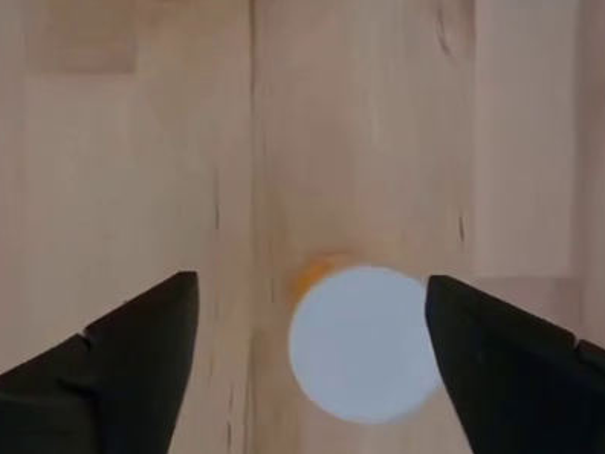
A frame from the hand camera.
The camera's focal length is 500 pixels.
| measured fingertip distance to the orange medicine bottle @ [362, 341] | 3.3 cm |
